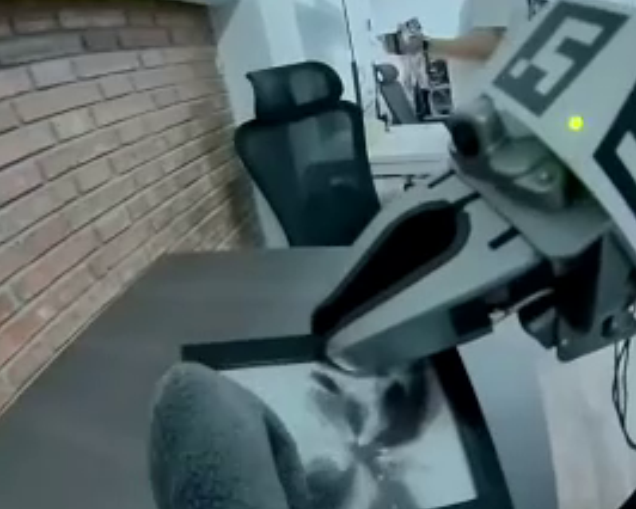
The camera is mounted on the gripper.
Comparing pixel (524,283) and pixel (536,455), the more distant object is pixel (536,455).
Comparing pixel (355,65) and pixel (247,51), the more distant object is pixel (355,65).
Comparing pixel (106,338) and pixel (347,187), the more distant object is pixel (347,187).
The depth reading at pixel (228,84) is one hundred twenty-nine centimetres.
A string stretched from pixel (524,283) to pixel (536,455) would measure twenty-nine centimetres.
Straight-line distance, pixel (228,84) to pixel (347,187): fifty-six centimetres.
